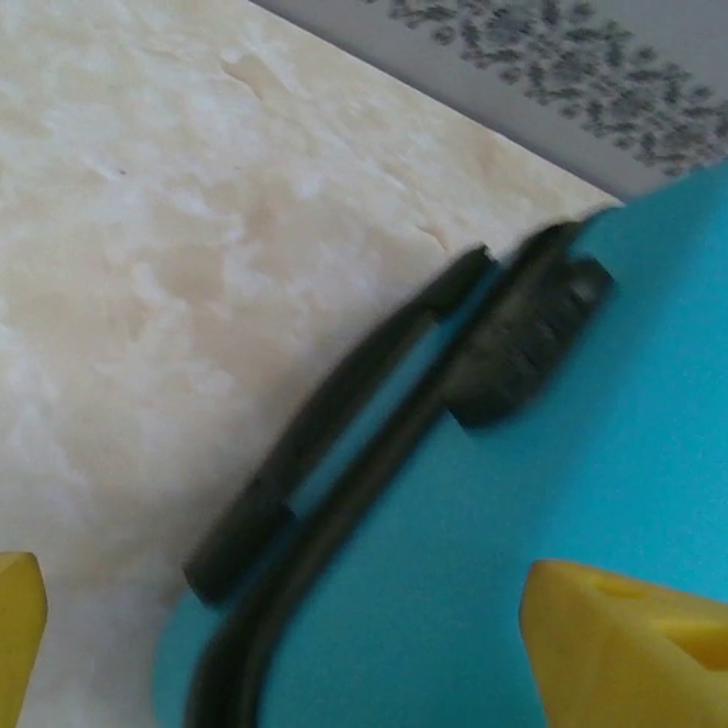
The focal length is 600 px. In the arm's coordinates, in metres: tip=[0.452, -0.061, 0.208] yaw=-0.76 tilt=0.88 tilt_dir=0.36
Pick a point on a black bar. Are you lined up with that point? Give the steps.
Black bar: at (326, 440)
Where the gripper would land if lowered vertically: (71, 569)
Error right in the image ~ 0.071 m
Error up in the image ~ 0.047 m
Image right, in the arm's axes = (cos(yaw), sin(yaw)) = (cos(-0.76), sin(-0.76)) = (0.725, -0.689)
Image up, in the arm's axes = (-sin(yaw), cos(yaw)) = (0.689, 0.725)
Move = error right * image right + error up * image up = 0.071 * (0.725, -0.689) + 0.047 * (0.689, 0.725) = (0.084, -0.015) m
Goal = tip + move = (0.452, -0.061) + (0.084, -0.015) = (0.536, -0.076) m
Distance to move = sqrt(0.084**2 + (-0.015)**2) = 0.085 m
Lined up (within 0.02 m)? 0.085 >= 0.02, so no
